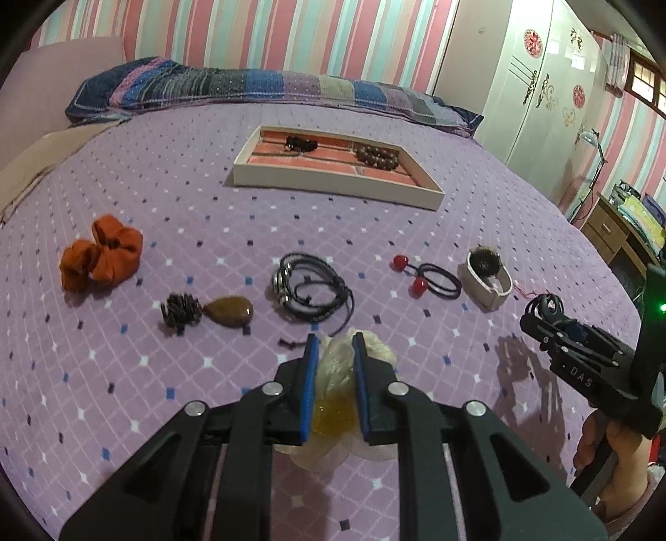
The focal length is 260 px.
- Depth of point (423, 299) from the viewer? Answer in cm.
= 23.9
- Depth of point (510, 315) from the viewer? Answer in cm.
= 24.7
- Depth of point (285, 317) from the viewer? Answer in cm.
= 19.7
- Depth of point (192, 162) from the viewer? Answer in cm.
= 37.7
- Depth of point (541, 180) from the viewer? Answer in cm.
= 153.6
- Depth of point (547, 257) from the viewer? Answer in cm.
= 38.2
